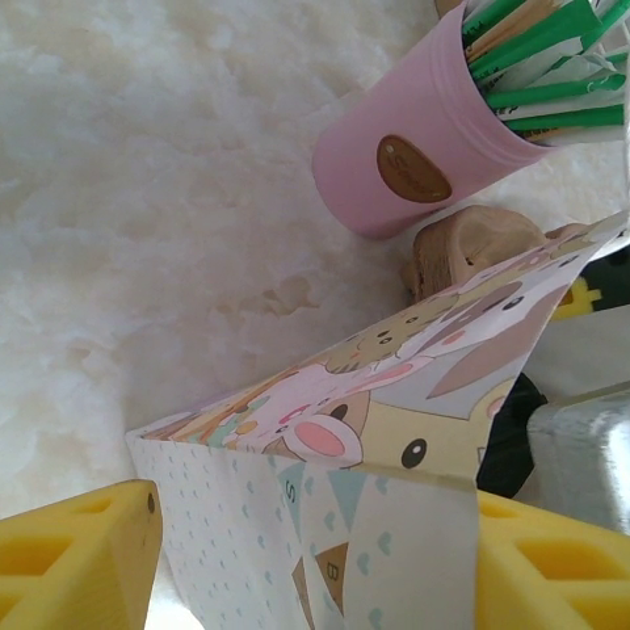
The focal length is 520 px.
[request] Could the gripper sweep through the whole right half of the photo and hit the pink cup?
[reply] Yes.
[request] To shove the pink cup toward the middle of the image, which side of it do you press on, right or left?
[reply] Right.
